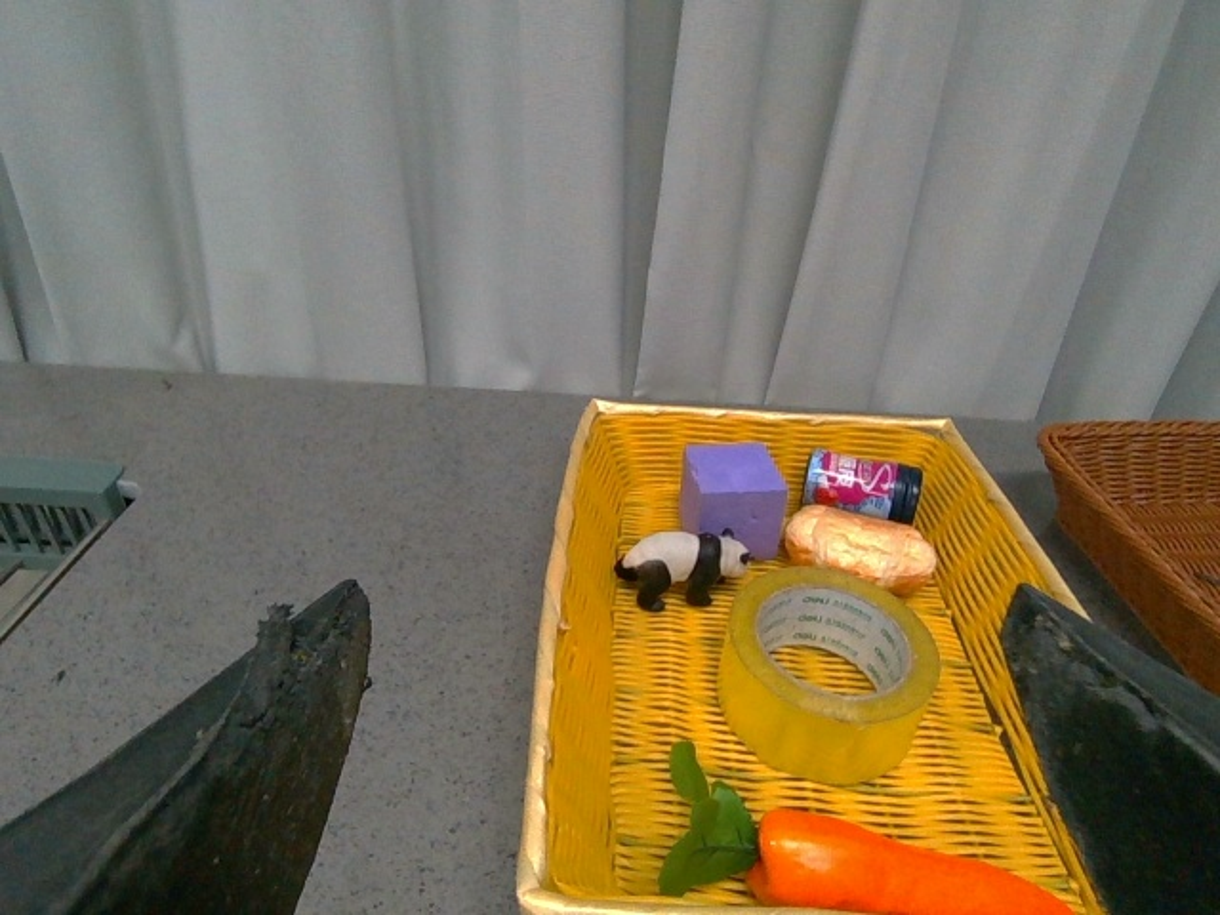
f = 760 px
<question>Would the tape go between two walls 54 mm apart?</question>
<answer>No.</answer>
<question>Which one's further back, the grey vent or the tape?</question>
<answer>grey vent</answer>
